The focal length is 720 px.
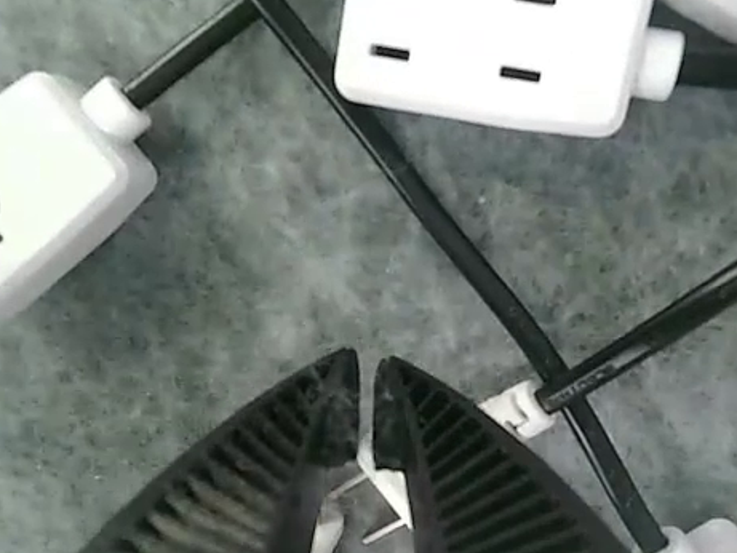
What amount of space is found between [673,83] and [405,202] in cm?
5.4

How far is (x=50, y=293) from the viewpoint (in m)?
0.165

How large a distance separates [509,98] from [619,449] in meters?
0.076

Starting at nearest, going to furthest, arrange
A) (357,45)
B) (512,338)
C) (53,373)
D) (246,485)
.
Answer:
(246,485) < (357,45) < (512,338) < (53,373)

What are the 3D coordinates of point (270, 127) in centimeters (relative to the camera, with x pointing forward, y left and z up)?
(14.7, 2.0, 3.0)

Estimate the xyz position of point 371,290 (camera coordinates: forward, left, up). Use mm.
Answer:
(150, -1, -3)

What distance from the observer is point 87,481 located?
0.173 m

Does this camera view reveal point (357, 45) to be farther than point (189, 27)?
No

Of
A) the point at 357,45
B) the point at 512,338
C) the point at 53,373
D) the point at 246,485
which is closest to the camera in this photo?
the point at 246,485

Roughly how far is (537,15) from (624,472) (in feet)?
0.288

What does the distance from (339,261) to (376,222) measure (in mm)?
11

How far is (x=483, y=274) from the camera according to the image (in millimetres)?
142

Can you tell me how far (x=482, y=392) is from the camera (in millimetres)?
149

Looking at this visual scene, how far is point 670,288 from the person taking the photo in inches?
5.38

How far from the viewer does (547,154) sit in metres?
0.136

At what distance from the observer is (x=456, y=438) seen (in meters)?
0.109

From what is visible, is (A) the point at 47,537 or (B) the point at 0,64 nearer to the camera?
(B) the point at 0,64

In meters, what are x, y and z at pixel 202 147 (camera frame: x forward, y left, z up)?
(0.151, 0.034, 0.027)

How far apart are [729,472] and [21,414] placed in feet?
0.509

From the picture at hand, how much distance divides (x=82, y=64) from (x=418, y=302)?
0.278ft

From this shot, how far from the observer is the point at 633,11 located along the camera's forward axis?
11.2cm

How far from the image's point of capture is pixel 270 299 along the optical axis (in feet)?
0.508
